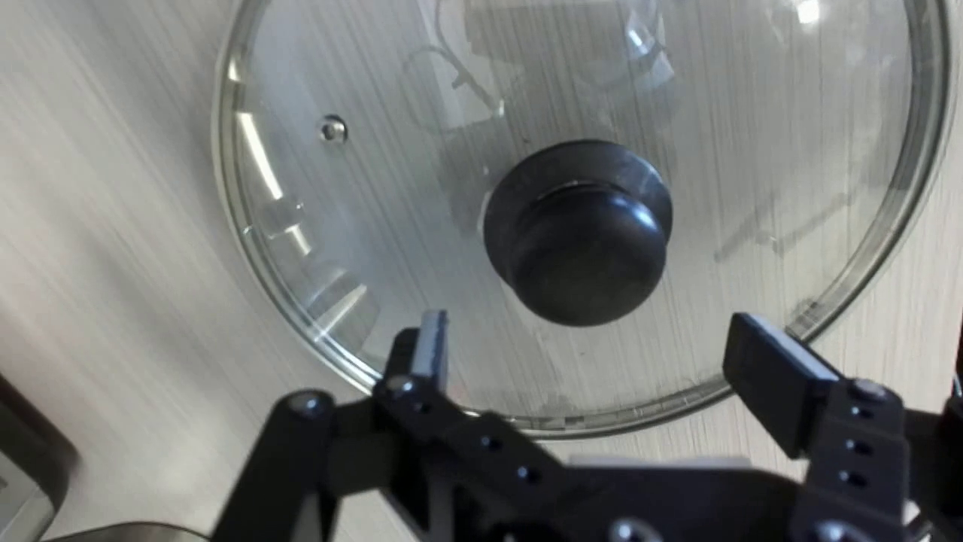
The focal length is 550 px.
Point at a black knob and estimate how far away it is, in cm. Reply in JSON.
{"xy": [580, 204], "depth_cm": 16.1}
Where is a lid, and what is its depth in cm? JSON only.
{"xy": [593, 172], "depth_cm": 17.1}
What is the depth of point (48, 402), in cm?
26.7
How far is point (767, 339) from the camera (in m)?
0.144
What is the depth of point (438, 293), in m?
0.223
